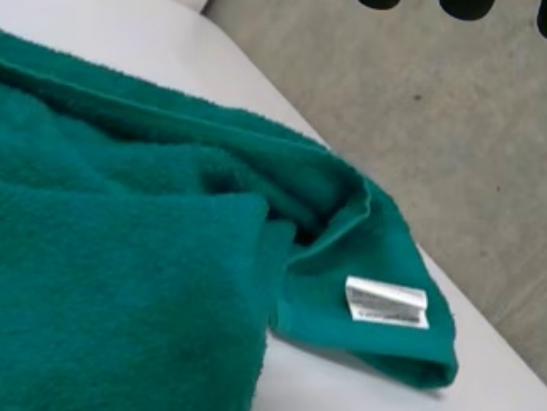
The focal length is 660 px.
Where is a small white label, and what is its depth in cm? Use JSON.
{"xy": [386, 302], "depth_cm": 36.2}
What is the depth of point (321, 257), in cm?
39.2
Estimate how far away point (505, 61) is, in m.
0.591
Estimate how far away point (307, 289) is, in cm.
37.1
